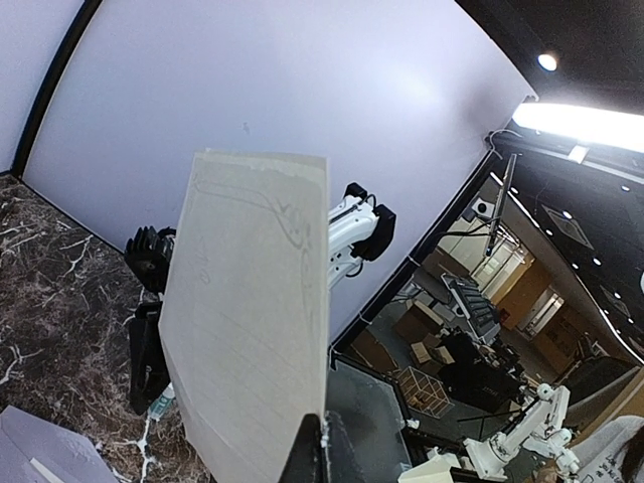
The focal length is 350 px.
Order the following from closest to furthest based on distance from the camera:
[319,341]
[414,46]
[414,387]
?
[319,341]
[414,46]
[414,387]

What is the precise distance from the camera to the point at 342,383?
2.812 feet

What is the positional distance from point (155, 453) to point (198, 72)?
723 millimetres

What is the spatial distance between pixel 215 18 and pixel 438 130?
0.565 metres

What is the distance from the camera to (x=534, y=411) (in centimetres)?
77.0

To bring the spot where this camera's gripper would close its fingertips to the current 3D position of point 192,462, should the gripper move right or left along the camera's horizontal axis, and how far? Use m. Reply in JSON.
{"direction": "left", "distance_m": 0.182}

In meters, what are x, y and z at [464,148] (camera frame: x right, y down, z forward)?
(0.367, -0.230, 0.765)

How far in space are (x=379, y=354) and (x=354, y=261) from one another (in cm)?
169.2

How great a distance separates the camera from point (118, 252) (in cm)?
78.3

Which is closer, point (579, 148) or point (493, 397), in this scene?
point (579, 148)

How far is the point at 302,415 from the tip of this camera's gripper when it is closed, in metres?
0.008

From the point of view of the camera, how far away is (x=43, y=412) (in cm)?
32.3

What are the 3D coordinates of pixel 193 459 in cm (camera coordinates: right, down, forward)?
(-17.9, 32.4, 42.7)

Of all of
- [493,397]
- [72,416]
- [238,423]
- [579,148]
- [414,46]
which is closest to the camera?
[238,423]

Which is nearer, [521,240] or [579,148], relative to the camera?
[579,148]

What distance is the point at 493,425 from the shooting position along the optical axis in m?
3.072

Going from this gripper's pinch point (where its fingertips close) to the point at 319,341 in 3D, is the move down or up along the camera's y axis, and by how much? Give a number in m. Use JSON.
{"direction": "up", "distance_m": 0.025}

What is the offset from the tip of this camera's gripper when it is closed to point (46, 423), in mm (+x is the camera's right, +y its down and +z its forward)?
(-332, 168, 205)

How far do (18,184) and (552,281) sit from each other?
5.708 meters

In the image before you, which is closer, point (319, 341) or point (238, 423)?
point (319, 341)

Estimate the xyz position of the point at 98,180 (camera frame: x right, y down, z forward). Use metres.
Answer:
(-0.527, -0.153, 0.725)

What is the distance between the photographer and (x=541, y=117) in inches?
20.73

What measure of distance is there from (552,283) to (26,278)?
222.34 inches

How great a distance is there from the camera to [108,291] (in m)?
0.599

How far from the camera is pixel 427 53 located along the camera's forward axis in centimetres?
67.8

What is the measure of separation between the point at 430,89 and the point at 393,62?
4.09 inches

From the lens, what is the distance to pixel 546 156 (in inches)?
21.44
